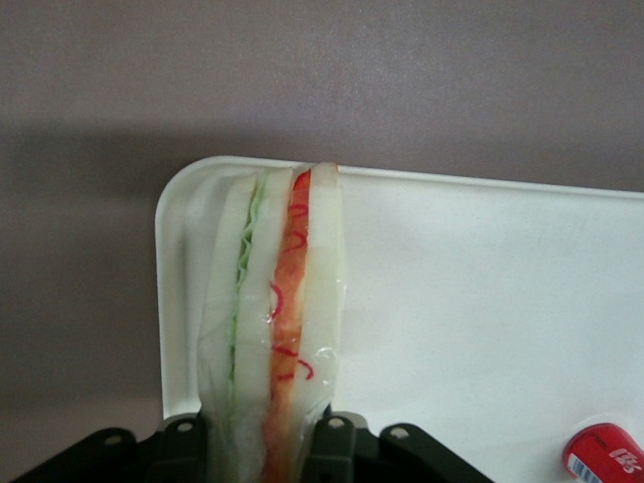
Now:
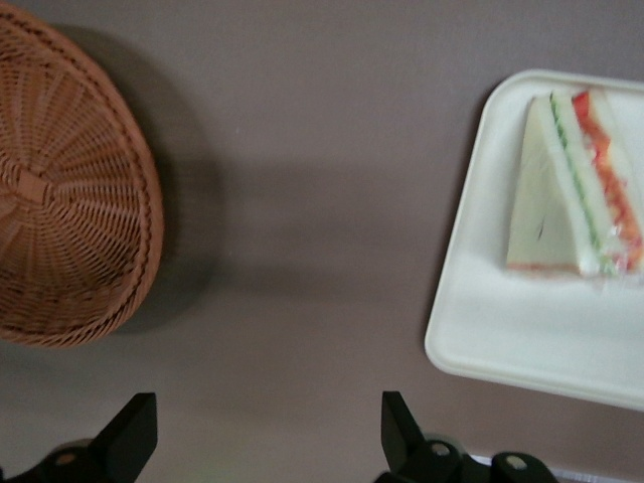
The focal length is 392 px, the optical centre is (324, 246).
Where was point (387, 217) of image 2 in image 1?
[53, 382]
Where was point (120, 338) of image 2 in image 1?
out of view
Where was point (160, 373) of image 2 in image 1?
out of view
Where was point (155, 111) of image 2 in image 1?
out of view
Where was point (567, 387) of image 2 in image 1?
out of view
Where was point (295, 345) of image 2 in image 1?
out of view
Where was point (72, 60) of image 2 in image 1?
out of view
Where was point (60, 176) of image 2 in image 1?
out of view
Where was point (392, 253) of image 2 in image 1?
[78, 429]
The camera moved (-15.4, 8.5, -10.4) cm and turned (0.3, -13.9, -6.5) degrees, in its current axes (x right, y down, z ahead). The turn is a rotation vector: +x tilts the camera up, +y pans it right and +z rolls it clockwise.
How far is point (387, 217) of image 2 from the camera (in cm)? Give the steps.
Match in image 1: (53, 382)
Lens distortion: small
Corrected for the turn = (53, 382) rotated by (-0.3, 13.9, 6.5) degrees = (164, 345)
Shift in x = 164 - 387 = -223 px
Pixels from centre = 164 - 324 = -160 px
Depth = (focal length * move right - pixels from centre * move ahead) / shift = (392 * (-15.4) - (-160) * (-10.4)) / (-223) = (-6036.8 - 1664) / (-223) = -7700.8 / (-223) = 34.5 cm
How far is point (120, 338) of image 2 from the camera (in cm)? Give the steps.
Match in image 1: out of view, so can't triangulate
Depth by eye ~ 41.0 cm
